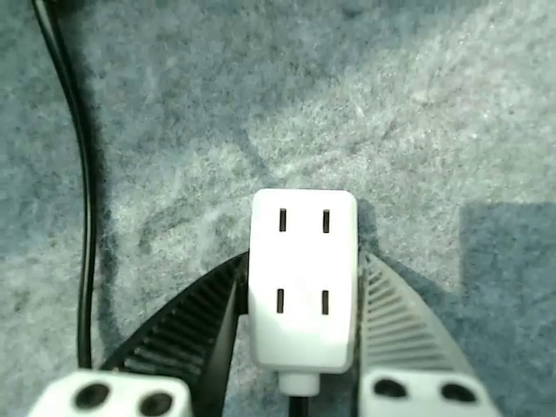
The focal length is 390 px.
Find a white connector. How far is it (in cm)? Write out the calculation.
Pixel: (304, 229)
Edges: (302, 189), (302, 395)
Size in pixels = 395 − 189 = 206 px
True size ≈ 5.8 cm
Distance = focal length × true size / size in pixels = 390 × 5.8 / 206 = 11.0 cm
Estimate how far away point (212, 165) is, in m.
0.122
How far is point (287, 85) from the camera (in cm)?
11.9
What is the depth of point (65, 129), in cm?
12.2
